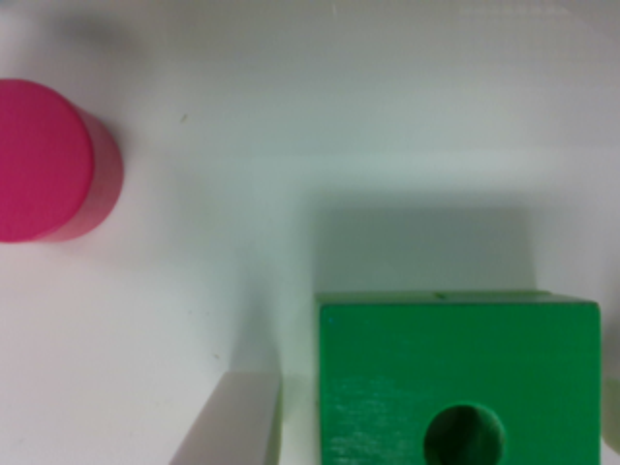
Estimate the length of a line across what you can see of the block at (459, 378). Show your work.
Actual size ≈ 5.9 cm
Endpoints: (320, 378), (599, 378)
Size in pixels = 599 - 320 = 279 px
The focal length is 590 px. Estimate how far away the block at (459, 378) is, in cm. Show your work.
Distance = focal length · actual size / size in pixels = 590 · 5.9 / 279 = 12.5 cm
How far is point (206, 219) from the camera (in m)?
0.153
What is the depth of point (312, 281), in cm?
15.4
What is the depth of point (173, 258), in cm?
15.2
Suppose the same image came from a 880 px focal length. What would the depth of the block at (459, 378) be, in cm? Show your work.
Distance = focal length · actual size / size in pixels = 880 · 5.9 / 279 = 18.6 cm
